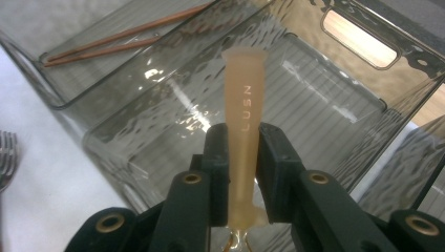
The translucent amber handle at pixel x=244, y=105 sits 3.2 inches from the camera.
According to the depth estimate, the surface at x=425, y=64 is 8.1 inches from the camera.
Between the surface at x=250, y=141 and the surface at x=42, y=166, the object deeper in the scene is the surface at x=42, y=166.
